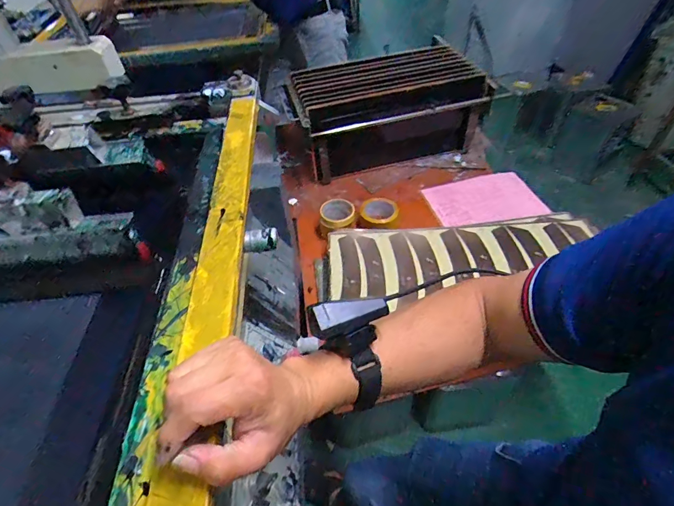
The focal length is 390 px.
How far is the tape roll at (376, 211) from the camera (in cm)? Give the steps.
Opposite edges: (359, 211), (398, 211)
Actual span ≈ 10.2 cm
Span in the image = 398 − 359 = 39 px
Depth = focal length × actual span ÷ span in the image = 390 × 10.2 ÷ 39 = 102.0 cm
